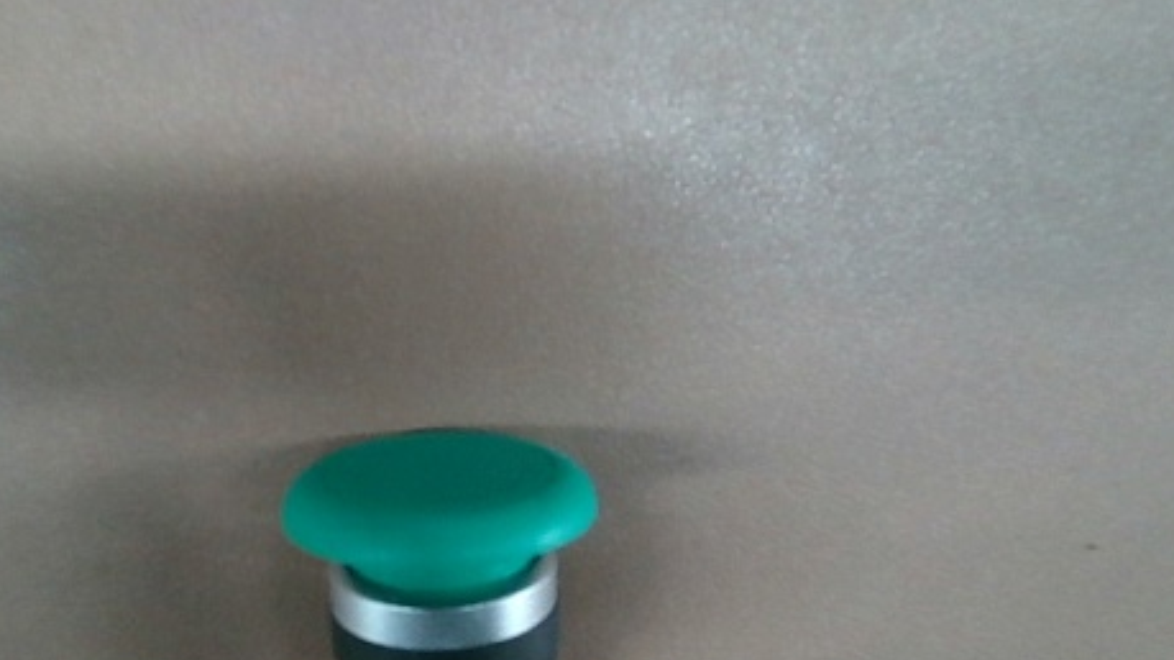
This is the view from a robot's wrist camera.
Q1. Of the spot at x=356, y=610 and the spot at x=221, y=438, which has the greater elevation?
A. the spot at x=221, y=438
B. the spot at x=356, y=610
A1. B

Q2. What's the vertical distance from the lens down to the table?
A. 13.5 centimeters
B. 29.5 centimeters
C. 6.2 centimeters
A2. A

